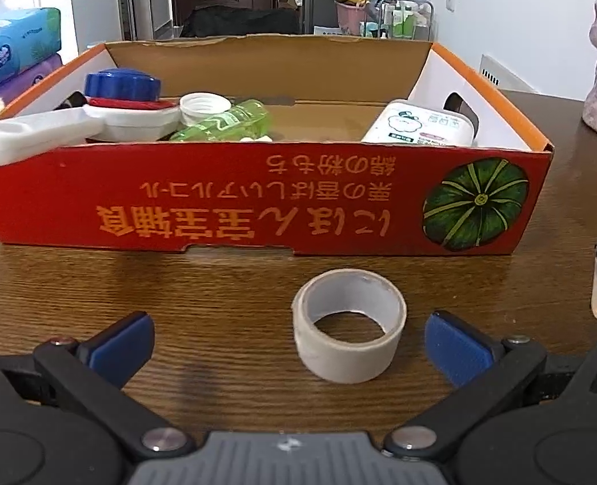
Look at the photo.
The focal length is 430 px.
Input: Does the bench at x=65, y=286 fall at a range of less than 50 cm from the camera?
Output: Yes.
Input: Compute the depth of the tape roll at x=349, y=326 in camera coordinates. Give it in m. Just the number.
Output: 0.195
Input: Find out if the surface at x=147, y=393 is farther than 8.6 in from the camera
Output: No.
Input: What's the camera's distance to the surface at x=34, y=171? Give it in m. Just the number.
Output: 0.188
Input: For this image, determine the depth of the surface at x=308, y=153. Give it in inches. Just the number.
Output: 7.3
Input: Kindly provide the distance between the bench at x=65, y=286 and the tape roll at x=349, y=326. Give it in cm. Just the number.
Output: 15.0
